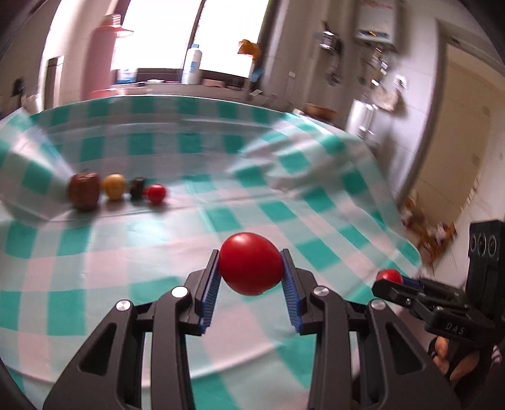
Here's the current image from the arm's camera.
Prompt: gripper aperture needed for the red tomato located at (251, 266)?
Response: 35 mm

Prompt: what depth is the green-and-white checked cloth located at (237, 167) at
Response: 433 mm

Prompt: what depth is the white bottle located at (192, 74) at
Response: 848 mm

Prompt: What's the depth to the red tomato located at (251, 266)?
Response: 100 mm

